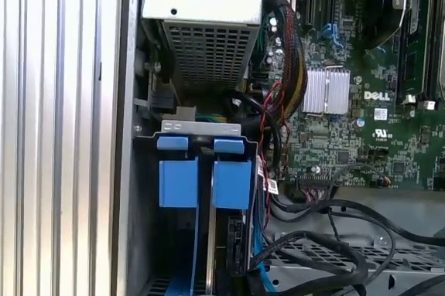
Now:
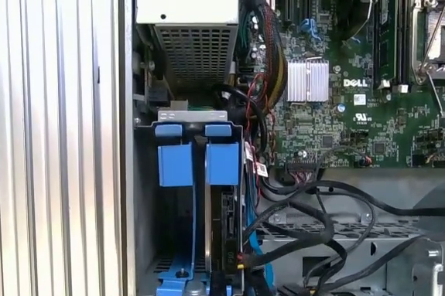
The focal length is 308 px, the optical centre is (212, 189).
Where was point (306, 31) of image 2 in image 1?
[327, 37]
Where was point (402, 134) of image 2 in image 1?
[424, 153]
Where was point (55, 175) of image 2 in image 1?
[47, 177]
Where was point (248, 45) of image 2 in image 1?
[264, 49]
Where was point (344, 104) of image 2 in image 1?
[364, 118]
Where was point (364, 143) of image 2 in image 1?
[383, 161]
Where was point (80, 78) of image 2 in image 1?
[81, 75]
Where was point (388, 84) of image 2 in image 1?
[413, 100]
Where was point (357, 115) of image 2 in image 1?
[376, 131]
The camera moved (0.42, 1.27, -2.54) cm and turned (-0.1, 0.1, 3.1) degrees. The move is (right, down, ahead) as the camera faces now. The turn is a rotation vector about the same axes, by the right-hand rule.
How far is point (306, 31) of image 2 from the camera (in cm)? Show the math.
In image 1: (327, 37)
Lens distortion: small
Corrected for the turn = (327, 37) rotated by (0.1, -0.1, -3.1) degrees = (318, 30)
Disparity in x = 318 − 306 = 12 px
Pixels from centre = 318 − 212 = 106 px
Depth = (focal length × move right − pixels from centre × move ahead) / disparity = (308 × 0.42 − 106 × (-2.54)) / 12 = (129.36 − (-269.24)) / 12 = 398.6 / 12 = 33.2 cm
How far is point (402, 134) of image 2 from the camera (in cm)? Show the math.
In image 1: (424, 153)
Lens distortion: small
Corrected for the turn = (424, 153) rotated by (0.1, -0.1, -3.1) degrees = (421, 141)
Disparity in x = 421 − 402 = 19 px
Pixels from centre = 421 − 212 = 209 px
Depth = (focal length × move right − pixels from centre × move ahead) / disparity = (308 × 0.42 − 209 × (-2.54)) / 19 = (129.36 − (-530.86)) / 19 = 660.22 / 19 = 34.7 cm
